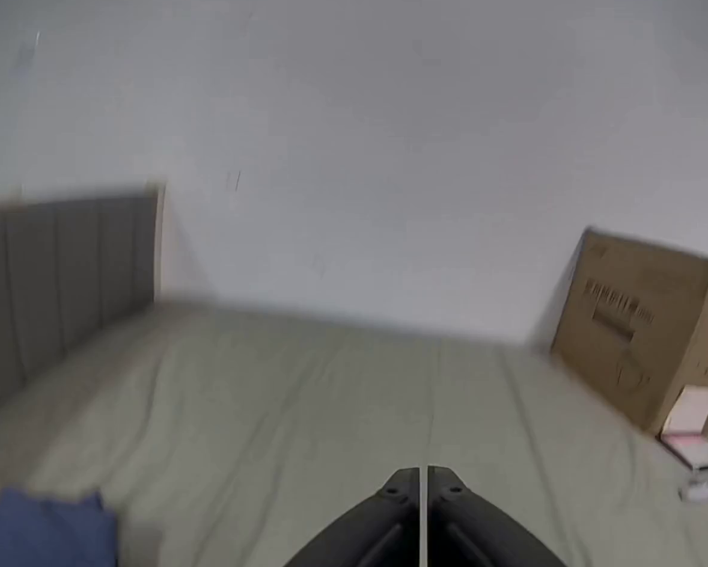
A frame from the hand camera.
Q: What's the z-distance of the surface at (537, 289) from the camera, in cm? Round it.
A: Roughly 113 centimeters.
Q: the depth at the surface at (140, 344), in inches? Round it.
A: Approximately 30 inches.
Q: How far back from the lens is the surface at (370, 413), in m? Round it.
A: Roughly 0.63 meters from the viewpoint.
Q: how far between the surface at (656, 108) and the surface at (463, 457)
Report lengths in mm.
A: 1537 millimeters or so.
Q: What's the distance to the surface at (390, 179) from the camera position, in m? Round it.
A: 1.07 meters from the camera.
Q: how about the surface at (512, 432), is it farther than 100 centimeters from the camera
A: No
